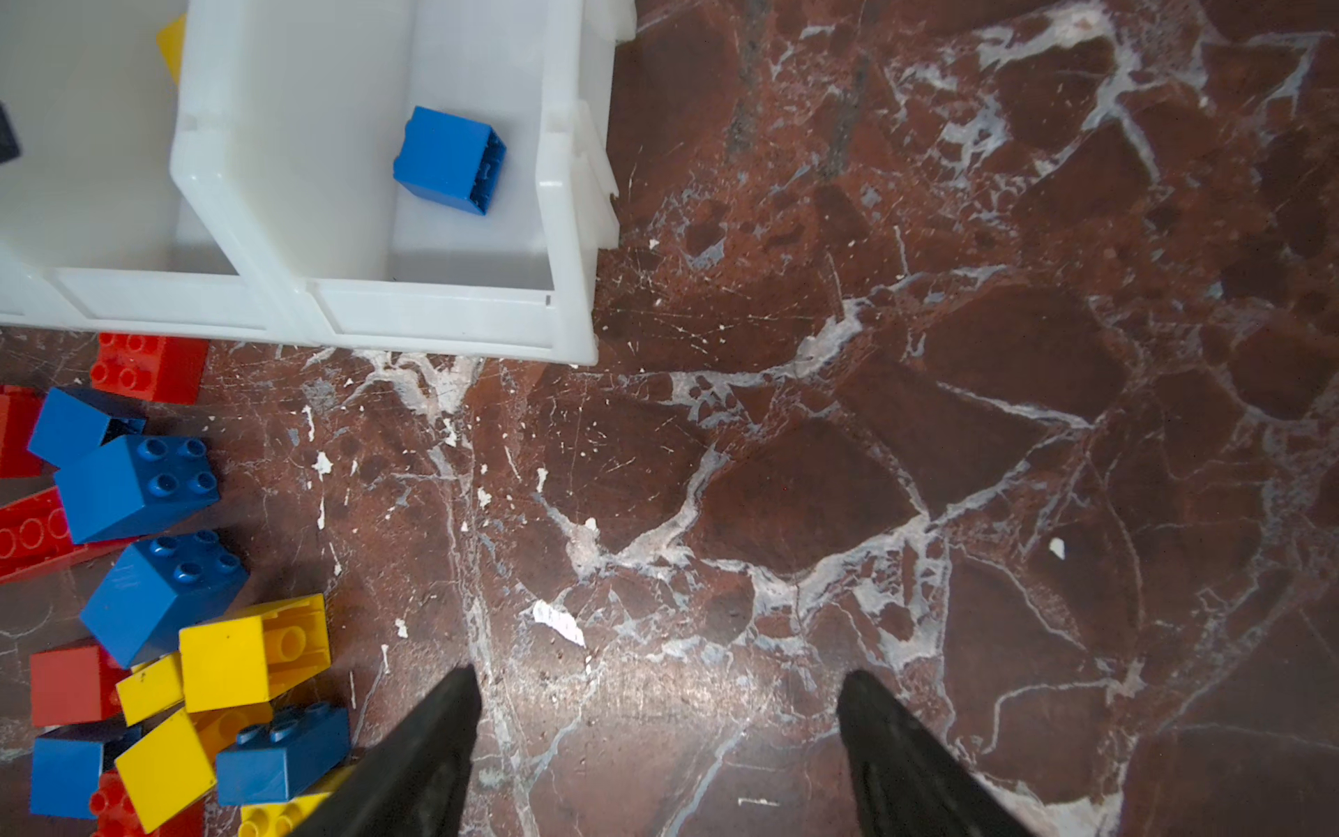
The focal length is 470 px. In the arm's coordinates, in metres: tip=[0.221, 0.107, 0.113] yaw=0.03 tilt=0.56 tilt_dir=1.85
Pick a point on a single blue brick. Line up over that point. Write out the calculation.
Single blue brick: at (448, 159)
Going straight down, the gripper lands at: (687, 568)
Offset right in the image ≈ -0.099 m
Offset up in the image ≈ 0.163 m
Image right, in the arm's axes = (cos(yaw), sin(yaw)) = (cos(0.03), sin(0.03)) = (1.000, 0.030)
Image up, in the arm's axes = (-sin(yaw), cos(yaw)) = (-0.030, 1.000)
Move = offset right * image right + offset up * image up = -0.099 * (1.000, 0.030) + 0.163 * (-0.030, 1.000) = (-0.104, 0.160) m
New position = tip + move = (0.221, 0.107) + (-0.104, 0.160) = (0.117, 0.267) m
Distance to move = sqrt((-0.104)^2 + 0.160^2) = 0.191 m
Lined up before the move (within 0.02 m)? 0.191 >= 0.02, so no
